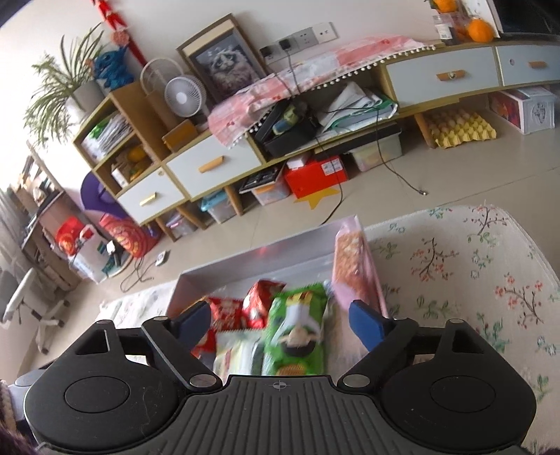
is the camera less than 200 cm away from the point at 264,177 Yes.
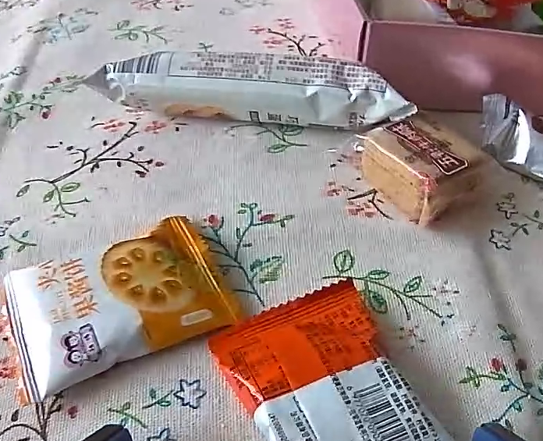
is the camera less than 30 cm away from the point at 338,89 Yes.
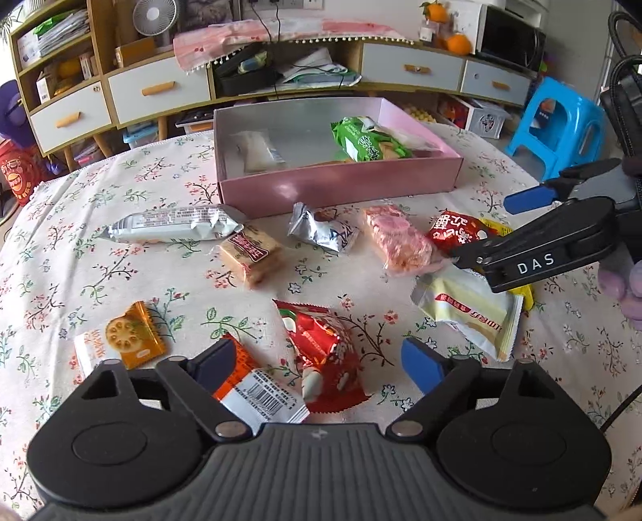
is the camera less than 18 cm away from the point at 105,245 No.
